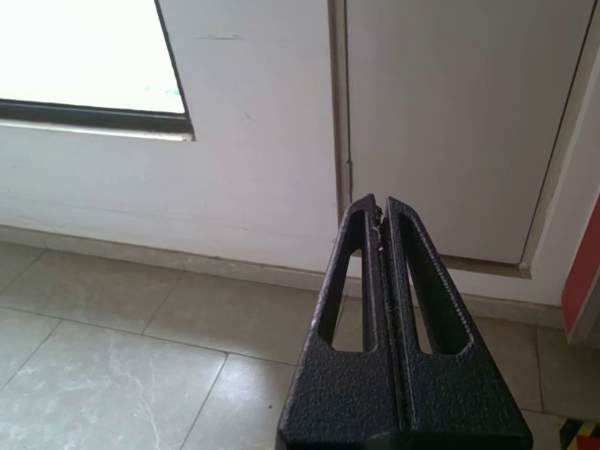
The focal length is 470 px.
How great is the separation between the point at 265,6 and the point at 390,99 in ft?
1.14

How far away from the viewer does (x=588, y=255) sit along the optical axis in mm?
1059

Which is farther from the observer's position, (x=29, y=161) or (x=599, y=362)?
(x=29, y=161)

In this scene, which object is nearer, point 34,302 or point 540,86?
point 540,86

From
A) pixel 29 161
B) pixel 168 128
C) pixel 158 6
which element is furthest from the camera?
pixel 29 161

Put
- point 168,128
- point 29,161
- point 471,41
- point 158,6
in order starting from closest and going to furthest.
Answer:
point 471,41 → point 158,6 → point 168,128 → point 29,161

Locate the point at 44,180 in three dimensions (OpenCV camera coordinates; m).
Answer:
(-0.837, -0.146, 1.603)

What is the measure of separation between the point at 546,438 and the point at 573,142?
71.9 centimetres

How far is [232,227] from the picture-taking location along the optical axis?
1.48 m

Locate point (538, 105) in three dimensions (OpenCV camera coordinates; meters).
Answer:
(0.532, -0.267, 1.005)

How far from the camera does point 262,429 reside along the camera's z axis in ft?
3.93

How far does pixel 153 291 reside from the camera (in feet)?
5.27

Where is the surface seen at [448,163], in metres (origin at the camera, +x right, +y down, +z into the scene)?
(0.374, -0.155, 1.159)

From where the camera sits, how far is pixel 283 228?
1424mm

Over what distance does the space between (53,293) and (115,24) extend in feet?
3.03

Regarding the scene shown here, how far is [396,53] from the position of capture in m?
1.03

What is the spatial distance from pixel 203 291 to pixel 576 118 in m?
1.20

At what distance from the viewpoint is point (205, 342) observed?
1424 millimetres

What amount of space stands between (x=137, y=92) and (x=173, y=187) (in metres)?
0.28

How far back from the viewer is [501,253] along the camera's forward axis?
4.207 ft

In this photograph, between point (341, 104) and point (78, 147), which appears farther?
point (78, 147)

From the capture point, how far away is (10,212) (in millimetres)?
1777

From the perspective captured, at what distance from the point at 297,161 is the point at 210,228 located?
0.42 metres
